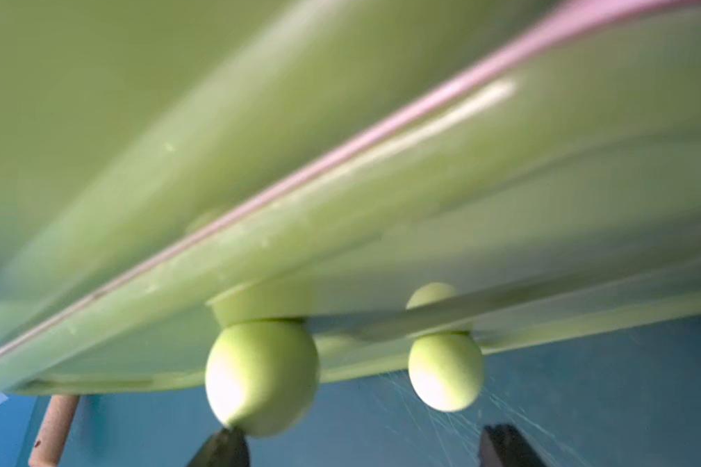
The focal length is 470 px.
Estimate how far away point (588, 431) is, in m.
0.16
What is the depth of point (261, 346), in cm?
9.3
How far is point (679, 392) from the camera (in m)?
0.14
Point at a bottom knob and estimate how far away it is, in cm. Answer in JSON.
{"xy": [447, 372], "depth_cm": 12.6}
